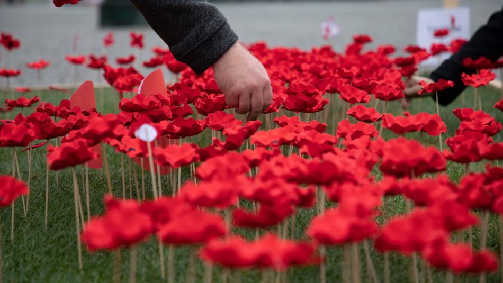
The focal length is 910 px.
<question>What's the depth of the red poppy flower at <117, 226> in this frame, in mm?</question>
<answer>1022 millimetres.</answer>
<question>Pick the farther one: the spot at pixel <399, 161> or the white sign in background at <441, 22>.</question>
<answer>The white sign in background at <441, 22>.</answer>
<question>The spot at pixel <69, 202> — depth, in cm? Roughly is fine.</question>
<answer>159 centimetres.</answer>
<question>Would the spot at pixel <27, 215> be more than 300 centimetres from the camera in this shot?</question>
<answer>No.</answer>
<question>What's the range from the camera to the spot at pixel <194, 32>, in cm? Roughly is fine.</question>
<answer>147 centimetres.</answer>
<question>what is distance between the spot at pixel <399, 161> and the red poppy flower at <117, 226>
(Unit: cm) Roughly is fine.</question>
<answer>38 centimetres.</answer>
